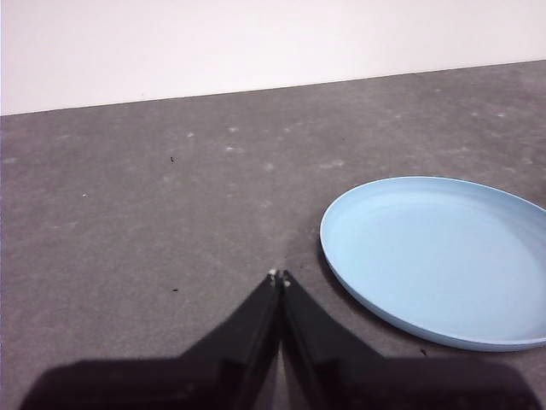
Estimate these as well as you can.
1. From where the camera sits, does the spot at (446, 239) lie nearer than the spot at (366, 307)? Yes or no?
no
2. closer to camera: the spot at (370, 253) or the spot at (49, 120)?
the spot at (370, 253)
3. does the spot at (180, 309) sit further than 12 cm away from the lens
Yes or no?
yes
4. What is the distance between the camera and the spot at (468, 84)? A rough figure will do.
approximately 76 cm
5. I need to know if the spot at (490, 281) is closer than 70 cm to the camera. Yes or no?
yes
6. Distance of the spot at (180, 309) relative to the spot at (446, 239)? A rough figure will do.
approximately 23 cm
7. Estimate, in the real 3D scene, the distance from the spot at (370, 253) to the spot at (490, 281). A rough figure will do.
approximately 9 cm
